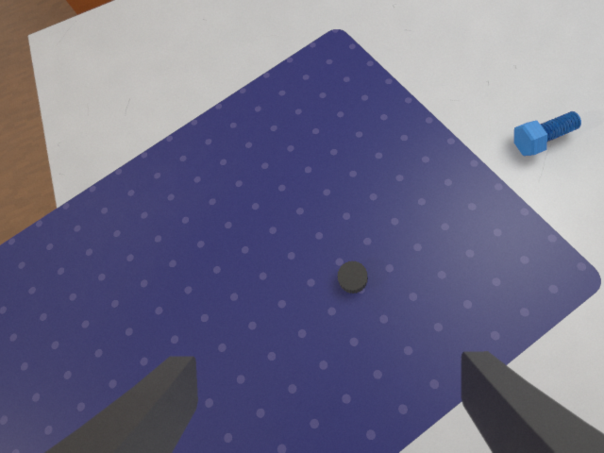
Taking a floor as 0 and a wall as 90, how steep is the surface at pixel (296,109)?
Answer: 0 deg.
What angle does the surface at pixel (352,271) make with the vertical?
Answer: 90 deg.
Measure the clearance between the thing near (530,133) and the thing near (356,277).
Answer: 16 cm.
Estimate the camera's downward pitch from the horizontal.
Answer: 67 deg.
